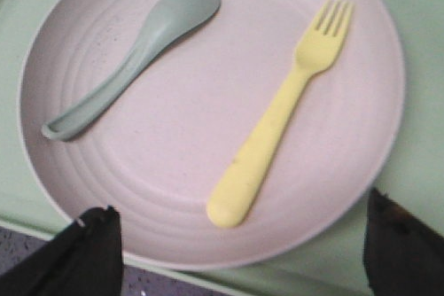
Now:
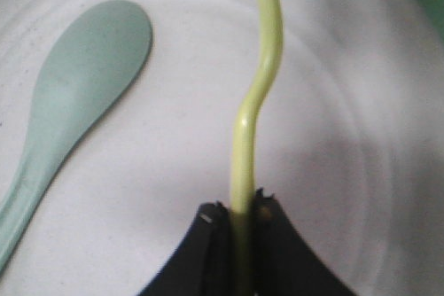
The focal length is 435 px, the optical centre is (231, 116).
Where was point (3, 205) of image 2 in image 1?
[108, 80]
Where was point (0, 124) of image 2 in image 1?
[115, 39]
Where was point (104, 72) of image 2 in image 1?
[191, 11]
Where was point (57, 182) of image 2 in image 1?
[145, 73]
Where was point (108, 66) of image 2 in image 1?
[194, 8]
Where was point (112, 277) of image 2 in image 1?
[170, 130]
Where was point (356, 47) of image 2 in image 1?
[336, 18]
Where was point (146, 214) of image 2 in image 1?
[200, 95]
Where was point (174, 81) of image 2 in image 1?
[228, 27]
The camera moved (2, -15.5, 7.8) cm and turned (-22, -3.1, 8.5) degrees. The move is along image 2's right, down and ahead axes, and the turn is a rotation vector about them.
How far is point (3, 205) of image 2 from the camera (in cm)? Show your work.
In image 1: (108, 80)
Lens distortion: small
Without the rotation = (108, 80) rotated by (22, 3.1, -8.5) degrees = (104, -81)
Parallax in y = -81 - 205 = -286 px
Pixels from centre = -81 - 116 = -197 px
Depth = (focal length * move down - pixels from centre * move ahead) / parallax = (435 * (-15.5) - (-197) * 7.8) / (-286) = (-6742.5 - (-1536.6)) / (-286) = -5205.9 / (-286) = 18.2 cm
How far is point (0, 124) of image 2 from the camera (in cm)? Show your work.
In image 1: (115, 39)
Lens distortion: small
Without the rotation = (115, 39) rotated by (22, 3.1, -8.5) degrees = (100, -132)
Parallax in y = -132 - 124 = -256 px
Pixels from centre = -132 - 116 = -248 px
Depth = (focal length * move down - pixels from centre * move ahead) / parallax = (435 * (-15.5) - (-248) * 7.8) / (-256) = (-6742.5 - (-1934.4)) / (-256) = -4808.1 / (-256) = 18.8 cm
